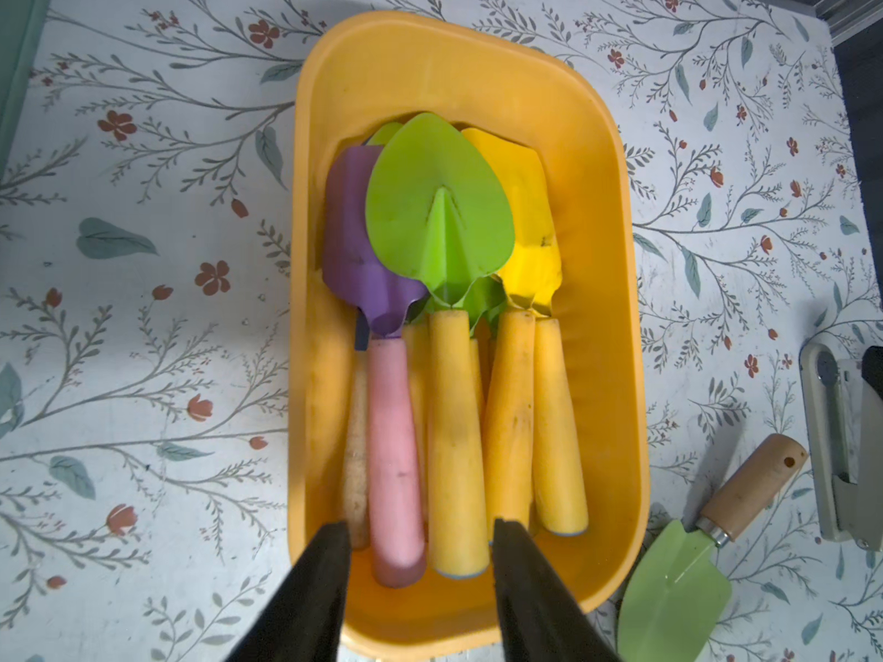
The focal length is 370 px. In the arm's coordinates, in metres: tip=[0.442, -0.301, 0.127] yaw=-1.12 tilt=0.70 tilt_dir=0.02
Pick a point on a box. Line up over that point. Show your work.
Box: pixel (606, 354)
Where the gripper would land: (355, 474)
Error right in the image ≈ 0.124 m
Error up in the image ≈ 0.053 m
Image right, in the arm's axes = (cos(yaw), sin(yaw)) = (cos(-1.12), sin(-1.12)) = (0.436, -0.900)
Image up, in the arm's axes = (-sin(yaw), cos(yaw)) = (0.900, 0.436)
Move = error right * image right + error up * image up = 0.124 * (0.436, -0.900) + 0.053 * (0.900, 0.436) = (0.102, -0.088) m
Target = tip + move = (0.442, -0.301) + (0.102, -0.088) = (0.544, -0.389) m
Distance to move = sqrt(0.102^2 + (-0.088)^2) = 0.135 m
Lined up already (within 0.02 m)? 0.135 >= 0.02, so no
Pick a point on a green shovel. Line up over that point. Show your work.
Green shovel: pixel (436, 199)
Where the gripper would land: (355, 474)
Error right in the image ≈ 0.029 m
Error up in the image ≈ 0.117 m
Image right, in the arm's axes = (cos(yaw), sin(yaw)) = (cos(-1.12), sin(-1.12)) = (0.436, -0.900)
Image up, in the arm's axes = (-sin(yaw), cos(yaw)) = (0.900, 0.436)
Move = error right * image right + error up * image up = 0.029 * (0.436, -0.900) + 0.117 * (0.900, 0.436) = (0.118, 0.025) m
Target = tip + move = (0.442, -0.301) + (0.118, 0.025) = (0.560, -0.276) m
Distance to move = sqrt(0.118^2 + 0.025^2) = 0.121 m
Lined up already (within 0.02 m)? 0.121 >= 0.02, so no
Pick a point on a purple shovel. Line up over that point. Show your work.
Purple shovel: pixel (355, 240)
Where the gripper would land: (355, 474)
Error right in the image ≈ -0.004 m
Error up in the image ≈ 0.101 m
Image right, in the arm's axes = (cos(yaw), sin(yaw)) = (cos(-1.12), sin(-1.12)) = (0.436, -0.900)
Image up, in the arm's axes = (-sin(yaw), cos(yaw)) = (0.900, 0.436)
Move = error right * image right + error up * image up = -0.004 * (0.436, -0.900) + 0.101 * (0.900, 0.436) = (0.089, 0.048) m
Target = tip + move = (0.442, -0.301) + (0.089, 0.048) = (0.531, -0.253) m
Distance to move = sqrt(0.089^2 + 0.048^2) = 0.101 m
Lined up already (within 0.02 m)? 0.101 >= 0.02, so no
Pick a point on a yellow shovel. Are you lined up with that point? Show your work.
Yellow shovel: pixel (522, 199)
Where the gripper would land: (355, 474)
Error right in the image ≈ 0.080 m
Error up in the image ≈ 0.129 m
Image right, in the arm's axes = (cos(yaw), sin(yaw)) = (cos(-1.12), sin(-1.12)) = (0.436, -0.900)
Image up, in the arm's axes = (-sin(yaw), cos(yaw)) = (0.900, 0.436)
Move = error right * image right + error up * image up = 0.080 * (0.436, -0.900) + 0.129 * (0.900, 0.436) = (0.151, -0.016) m
Target = tip + move = (0.442, -0.301) + (0.151, -0.016) = (0.593, -0.317) m
Distance to move = sqrt(0.151^2 + (-0.016)^2) = 0.152 m
Lined up (within 0.02 m)? 0.152 >= 0.02, so no
